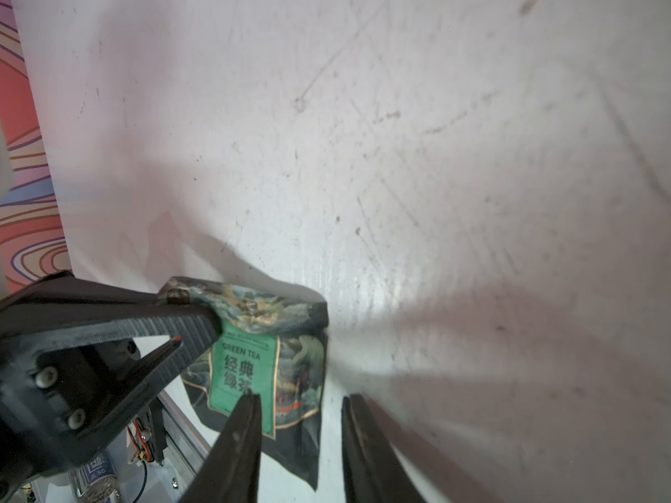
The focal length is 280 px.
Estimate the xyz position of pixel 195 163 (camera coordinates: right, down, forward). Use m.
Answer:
(-0.070, -0.041, 0.133)

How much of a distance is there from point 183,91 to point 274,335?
0.115 metres

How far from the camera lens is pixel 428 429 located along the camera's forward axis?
0.285ft

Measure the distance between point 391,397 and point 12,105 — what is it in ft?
2.147

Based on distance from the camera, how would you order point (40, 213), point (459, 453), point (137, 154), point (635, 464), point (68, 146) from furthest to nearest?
point (40, 213) → point (68, 146) → point (137, 154) → point (459, 453) → point (635, 464)

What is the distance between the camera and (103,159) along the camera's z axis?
21.9 centimetres

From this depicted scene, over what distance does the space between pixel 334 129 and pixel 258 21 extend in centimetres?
4.8

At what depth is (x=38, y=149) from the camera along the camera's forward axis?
1.378ft

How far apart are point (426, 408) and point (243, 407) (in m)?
0.054

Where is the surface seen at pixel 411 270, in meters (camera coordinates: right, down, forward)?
(0.020, 0.005, 0.080)

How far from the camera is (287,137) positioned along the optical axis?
9.6cm

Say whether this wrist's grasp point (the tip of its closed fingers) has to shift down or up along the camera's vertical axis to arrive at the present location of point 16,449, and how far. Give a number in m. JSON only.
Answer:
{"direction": "down", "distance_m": 0.022}

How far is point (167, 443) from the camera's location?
25.6 centimetres

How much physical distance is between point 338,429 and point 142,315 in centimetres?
8.9

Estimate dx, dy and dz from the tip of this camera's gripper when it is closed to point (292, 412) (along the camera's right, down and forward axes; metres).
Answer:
(-0.008, 0.010, 0.018)

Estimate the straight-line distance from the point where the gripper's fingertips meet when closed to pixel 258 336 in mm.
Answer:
34

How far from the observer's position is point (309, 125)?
90mm

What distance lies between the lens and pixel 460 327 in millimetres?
76

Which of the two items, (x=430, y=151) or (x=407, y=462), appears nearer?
(x=430, y=151)

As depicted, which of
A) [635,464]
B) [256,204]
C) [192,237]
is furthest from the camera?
[192,237]

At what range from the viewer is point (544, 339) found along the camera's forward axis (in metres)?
0.066

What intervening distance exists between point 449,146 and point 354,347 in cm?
6.4

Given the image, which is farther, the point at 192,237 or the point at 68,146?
the point at 68,146

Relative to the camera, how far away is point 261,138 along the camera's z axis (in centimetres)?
10.3

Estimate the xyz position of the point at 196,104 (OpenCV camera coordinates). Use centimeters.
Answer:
(-6.4, -6.3, 12.3)

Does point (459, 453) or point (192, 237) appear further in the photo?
point (192, 237)

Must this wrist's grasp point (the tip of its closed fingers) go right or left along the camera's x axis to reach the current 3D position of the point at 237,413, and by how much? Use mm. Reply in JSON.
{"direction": "left", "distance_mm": 19}
